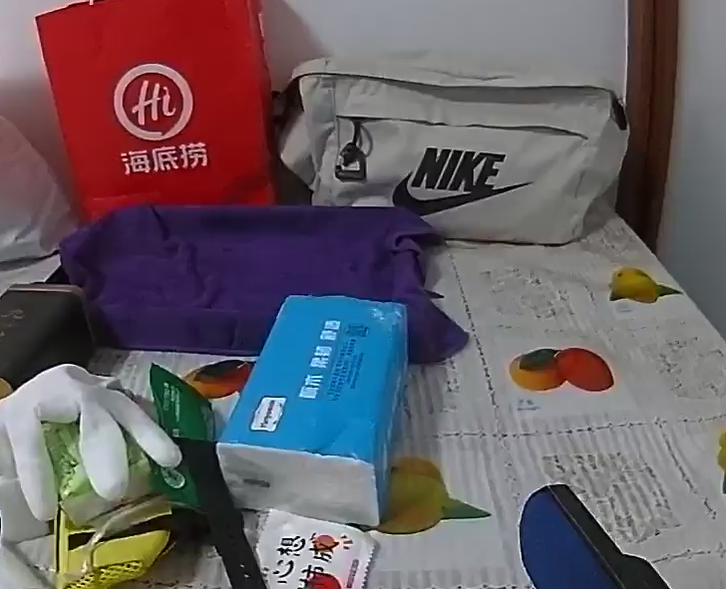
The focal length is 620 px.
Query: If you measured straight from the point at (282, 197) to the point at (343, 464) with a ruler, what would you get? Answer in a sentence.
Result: The Euclidean distance from the point at (282, 197) to the point at (343, 464) measures 45.7 cm.
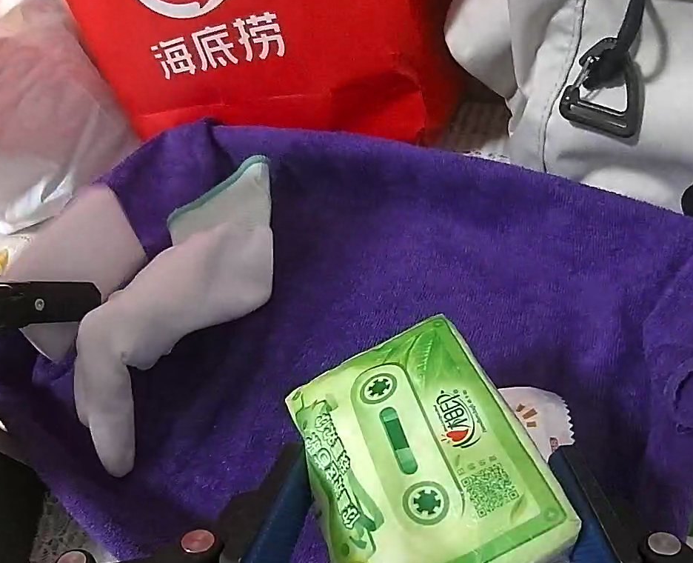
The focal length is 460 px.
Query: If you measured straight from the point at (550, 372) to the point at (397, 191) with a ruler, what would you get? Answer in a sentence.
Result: The Euclidean distance from the point at (550, 372) to the point at (397, 191) measures 11.3 cm.
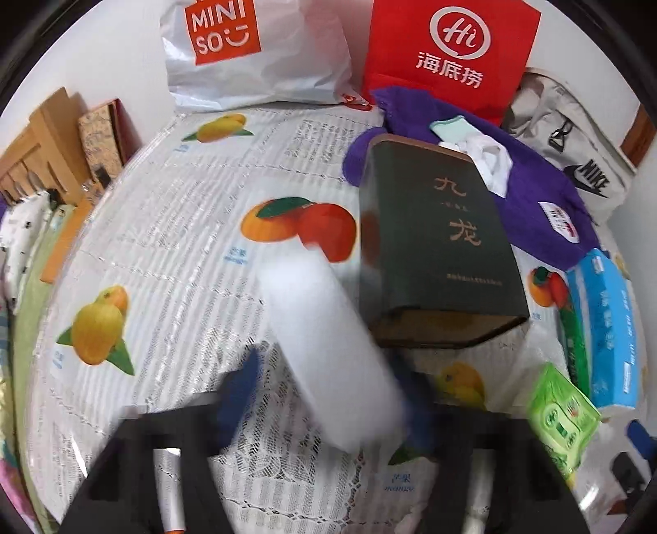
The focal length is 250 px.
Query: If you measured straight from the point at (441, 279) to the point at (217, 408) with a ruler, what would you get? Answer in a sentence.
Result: The Euclidean distance from the point at (441, 279) to the point at (217, 408) measures 9.4 cm.
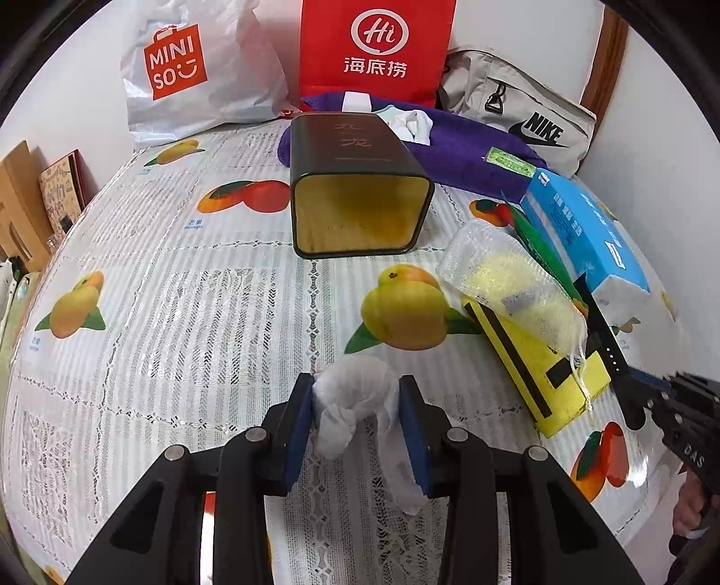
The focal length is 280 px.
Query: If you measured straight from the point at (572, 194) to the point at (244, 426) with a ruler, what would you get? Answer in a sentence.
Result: The Euclidean distance from the point at (572, 194) to the point at (244, 426) measures 31.8 cm.
